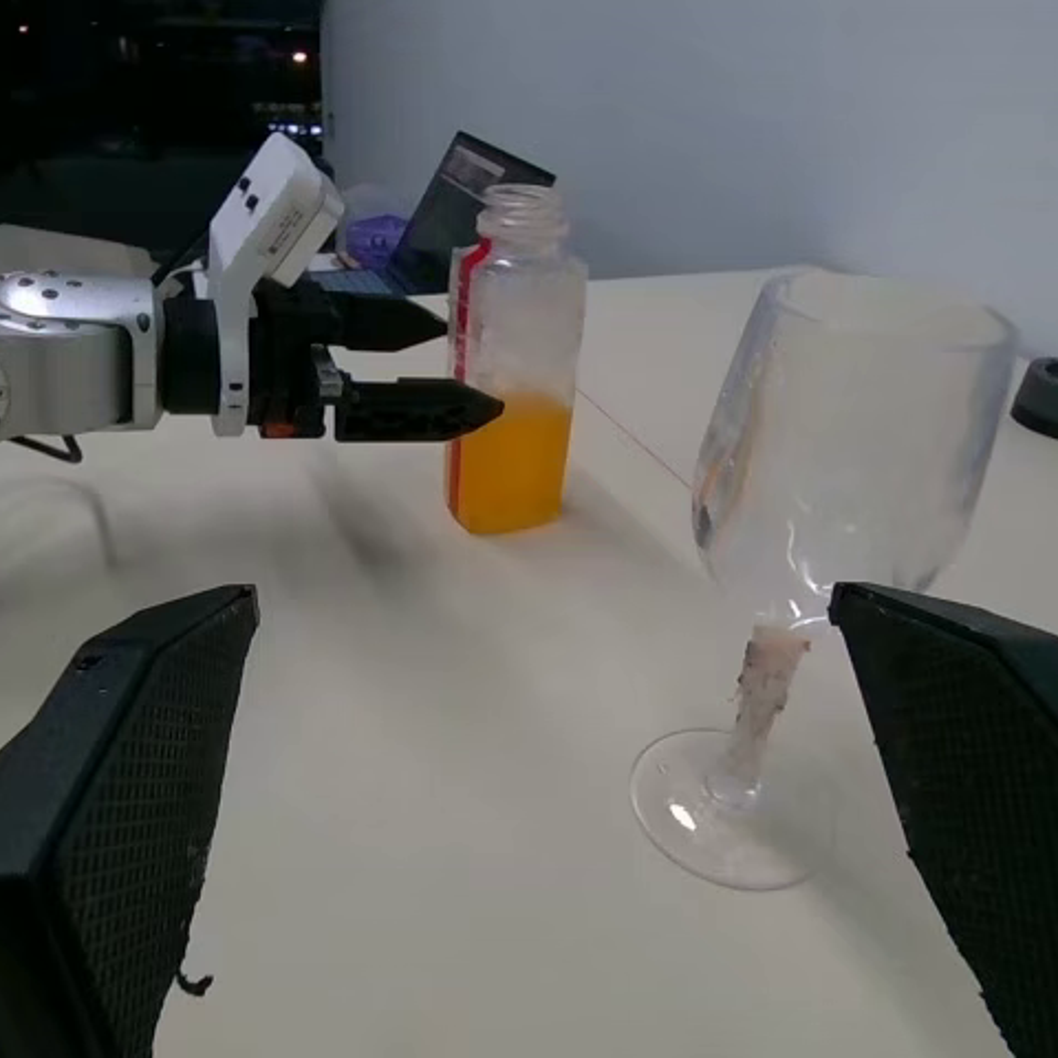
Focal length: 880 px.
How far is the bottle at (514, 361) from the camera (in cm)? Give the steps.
Real size ≈ 15.9 cm
Opposite edges: (506, 531), (524, 185)
Apparent size = √((524 − 506)² + (531 − 185)²) = 346 px
Distance from the camera = focal length × real size / apparent size = 880 × 15.9 / 346 = 40.4 cm
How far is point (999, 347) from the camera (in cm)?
18.5
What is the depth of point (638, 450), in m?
0.51
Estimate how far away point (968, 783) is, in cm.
7.8
